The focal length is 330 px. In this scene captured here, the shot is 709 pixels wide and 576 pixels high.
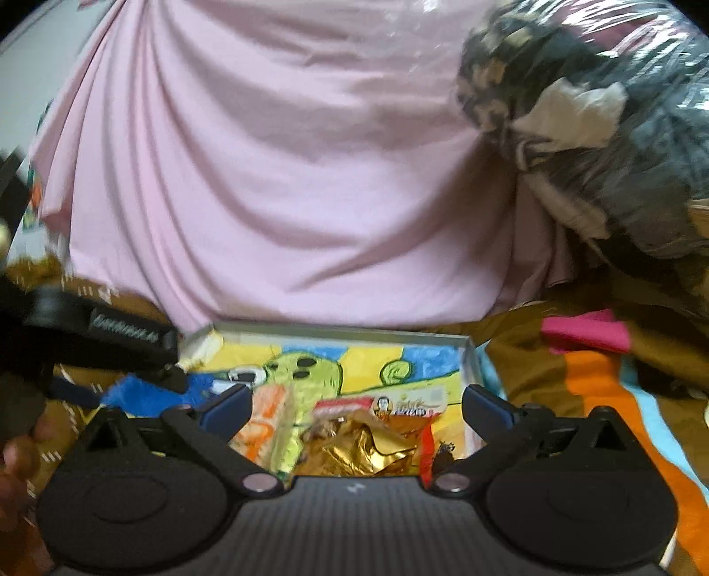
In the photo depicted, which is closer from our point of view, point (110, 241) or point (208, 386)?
point (208, 386)

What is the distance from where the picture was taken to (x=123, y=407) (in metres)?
0.268

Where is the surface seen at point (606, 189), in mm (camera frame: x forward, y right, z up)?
(233, 239, 113)

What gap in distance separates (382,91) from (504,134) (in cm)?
23.0

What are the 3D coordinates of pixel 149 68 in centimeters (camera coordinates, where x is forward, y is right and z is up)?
(40.6, -39.8, 45.7)

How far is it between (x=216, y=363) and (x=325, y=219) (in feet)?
0.787

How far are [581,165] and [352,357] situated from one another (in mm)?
331

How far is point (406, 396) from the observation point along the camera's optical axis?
0.301 meters

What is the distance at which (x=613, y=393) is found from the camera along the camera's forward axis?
22.0 centimetres

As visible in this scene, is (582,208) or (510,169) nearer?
(582,208)

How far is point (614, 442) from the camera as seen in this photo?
6.2 centimetres

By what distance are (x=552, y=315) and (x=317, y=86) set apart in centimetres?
46.5

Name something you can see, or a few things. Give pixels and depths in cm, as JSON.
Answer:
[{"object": "crumpled gold foil wrapper", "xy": [380, 448], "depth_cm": 21.9}]

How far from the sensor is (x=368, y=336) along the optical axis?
15.56 inches

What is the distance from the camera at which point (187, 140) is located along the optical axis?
43.9cm

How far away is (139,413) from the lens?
0.925ft

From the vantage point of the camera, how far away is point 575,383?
0.785ft

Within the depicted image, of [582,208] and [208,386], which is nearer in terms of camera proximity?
[582,208]
